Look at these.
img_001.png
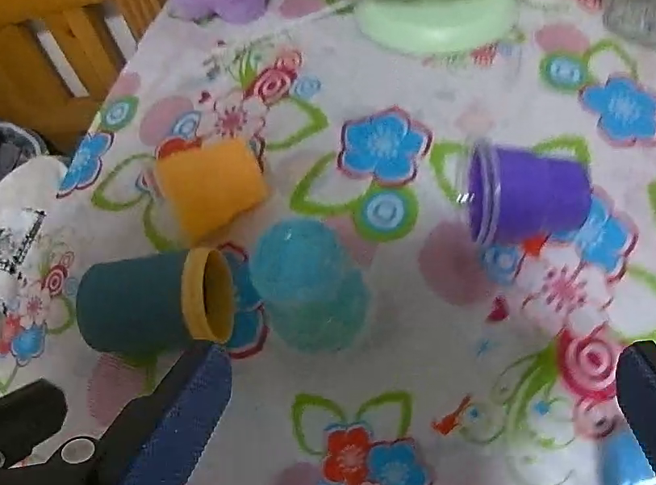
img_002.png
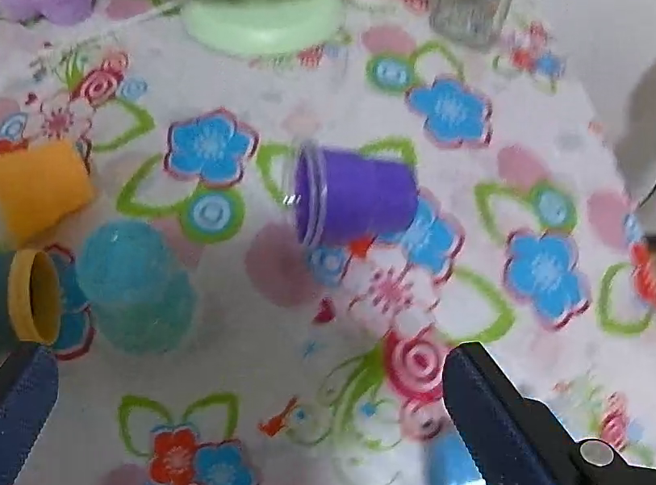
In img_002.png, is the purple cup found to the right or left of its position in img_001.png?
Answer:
left
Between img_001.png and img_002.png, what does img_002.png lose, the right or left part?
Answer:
left
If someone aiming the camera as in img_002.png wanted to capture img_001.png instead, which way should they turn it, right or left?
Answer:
left
